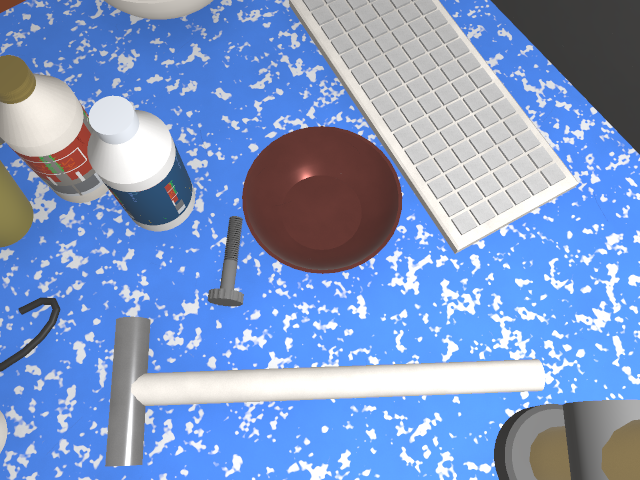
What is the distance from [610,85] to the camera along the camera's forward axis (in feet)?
2.588

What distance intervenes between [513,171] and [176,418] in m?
0.353

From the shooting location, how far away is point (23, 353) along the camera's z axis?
18.98 inches

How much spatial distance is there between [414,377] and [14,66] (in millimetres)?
361

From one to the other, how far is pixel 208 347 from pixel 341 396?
0.116 m

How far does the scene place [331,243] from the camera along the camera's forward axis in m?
0.520

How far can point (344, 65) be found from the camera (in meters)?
0.568

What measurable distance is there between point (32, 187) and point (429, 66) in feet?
1.245

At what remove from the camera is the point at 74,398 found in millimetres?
477

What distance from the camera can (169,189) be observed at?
46.7 centimetres

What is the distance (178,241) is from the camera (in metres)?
0.522

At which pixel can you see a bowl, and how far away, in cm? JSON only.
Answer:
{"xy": [322, 199], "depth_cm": 53.3}

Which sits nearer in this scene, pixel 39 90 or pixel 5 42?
pixel 39 90

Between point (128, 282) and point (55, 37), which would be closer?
point (128, 282)

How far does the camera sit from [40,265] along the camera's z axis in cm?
51.3

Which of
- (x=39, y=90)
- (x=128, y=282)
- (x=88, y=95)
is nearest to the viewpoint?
(x=39, y=90)

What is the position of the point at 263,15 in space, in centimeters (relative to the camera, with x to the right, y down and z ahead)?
(-5.7, -22.5, 60.3)

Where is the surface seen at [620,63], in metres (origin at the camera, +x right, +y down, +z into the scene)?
(0.377, -0.222, 0.755)
